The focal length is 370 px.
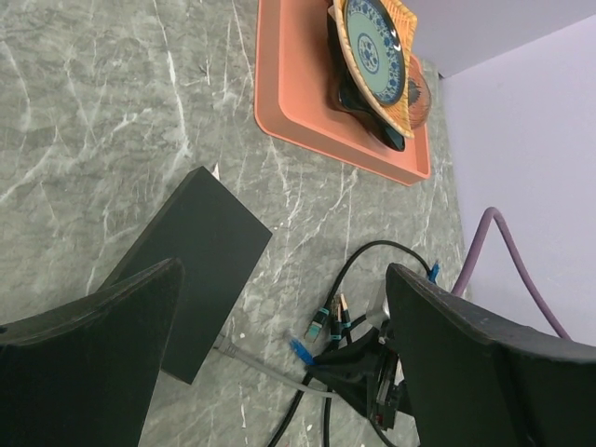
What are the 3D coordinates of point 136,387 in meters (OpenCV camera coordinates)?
(-0.049, 0.049, 0.110)

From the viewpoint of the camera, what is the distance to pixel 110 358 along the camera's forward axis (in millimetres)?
94

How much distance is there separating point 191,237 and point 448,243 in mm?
566

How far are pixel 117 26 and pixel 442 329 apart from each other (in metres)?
0.357

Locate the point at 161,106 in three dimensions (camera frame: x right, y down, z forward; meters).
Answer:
(-0.125, -0.110, 0.334)

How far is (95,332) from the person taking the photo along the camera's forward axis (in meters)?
0.087

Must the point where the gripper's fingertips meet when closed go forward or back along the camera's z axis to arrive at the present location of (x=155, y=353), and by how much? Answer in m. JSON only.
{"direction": "back", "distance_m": 0.026}

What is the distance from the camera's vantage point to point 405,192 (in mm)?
627

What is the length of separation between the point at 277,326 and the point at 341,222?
0.566 feet

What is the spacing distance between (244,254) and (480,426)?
0.939 ft

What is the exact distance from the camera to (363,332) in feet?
1.618

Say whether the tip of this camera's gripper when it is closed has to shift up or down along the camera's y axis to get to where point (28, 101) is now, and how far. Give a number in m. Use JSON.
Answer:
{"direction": "up", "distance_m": 0.108}

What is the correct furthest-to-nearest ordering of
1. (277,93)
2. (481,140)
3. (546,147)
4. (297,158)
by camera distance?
(481,140) → (546,147) → (297,158) → (277,93)

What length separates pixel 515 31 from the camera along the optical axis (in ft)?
2.210

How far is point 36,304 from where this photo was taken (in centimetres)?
24.9

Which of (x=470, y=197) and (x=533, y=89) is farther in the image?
(x=470, y=197)

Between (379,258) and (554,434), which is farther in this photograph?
(379,258)

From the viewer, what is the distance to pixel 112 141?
0.299 metres

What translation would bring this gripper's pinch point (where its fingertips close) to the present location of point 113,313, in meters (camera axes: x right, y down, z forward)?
(-0.042, 0.005, -0.054)

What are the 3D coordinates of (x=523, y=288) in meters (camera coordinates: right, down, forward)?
(0.464, 0.127, 0.738)

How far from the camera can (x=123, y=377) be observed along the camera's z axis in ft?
0.333

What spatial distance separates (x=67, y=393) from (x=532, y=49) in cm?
89.7

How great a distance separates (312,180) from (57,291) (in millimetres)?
300

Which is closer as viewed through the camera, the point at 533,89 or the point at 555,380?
the point at 555,380

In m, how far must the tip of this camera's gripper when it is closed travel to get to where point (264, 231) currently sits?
0.219

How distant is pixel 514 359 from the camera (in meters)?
0.061

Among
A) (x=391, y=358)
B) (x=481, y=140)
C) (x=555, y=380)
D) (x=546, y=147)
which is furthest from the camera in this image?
(x=481, y=140)
